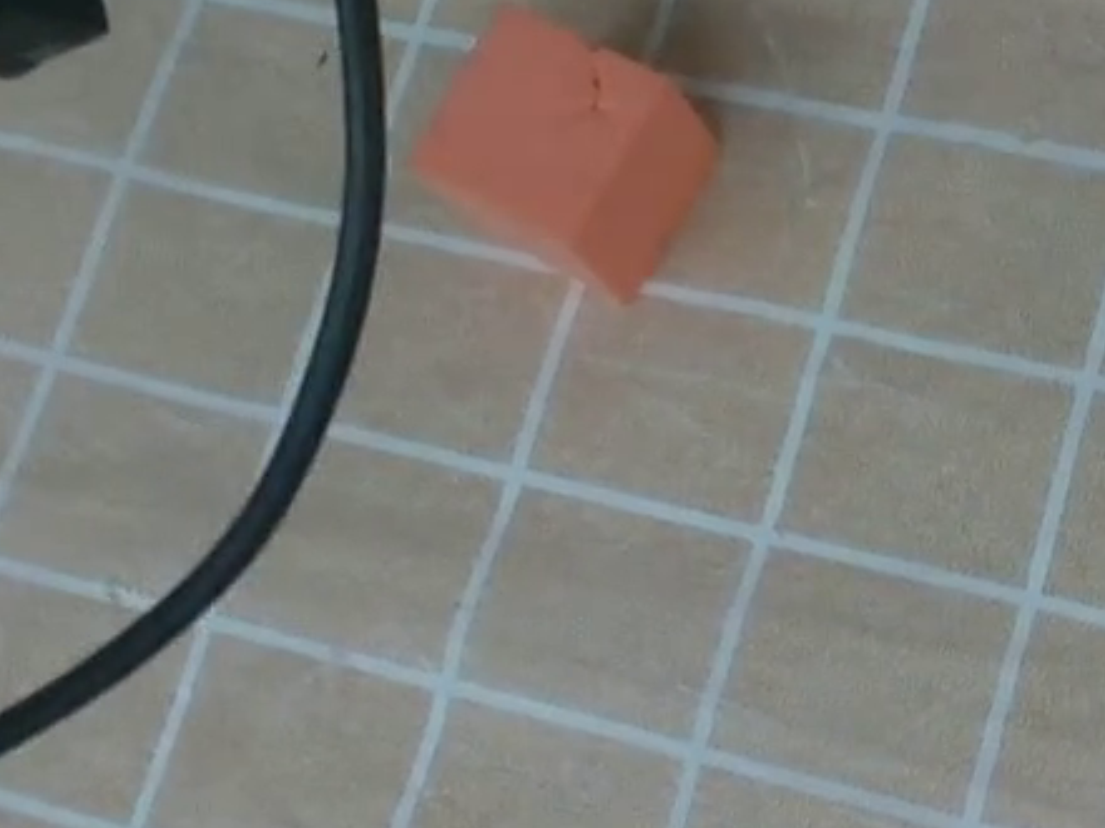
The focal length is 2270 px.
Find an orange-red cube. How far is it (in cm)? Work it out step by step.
Location: (566, 154)
Endpoints: (453, 85), (683, 214)
Apparent span = sqrt((683 - 453)**2 + (214 - 85)**2) = 264 px
True span ~ 4.6 cm
Distance = focal length * true span / apparent span = 2270 * 4.6 / 264 = 39.6 cm
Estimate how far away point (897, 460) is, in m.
0.395
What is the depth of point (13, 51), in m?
0.331
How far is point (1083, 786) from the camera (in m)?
0.371
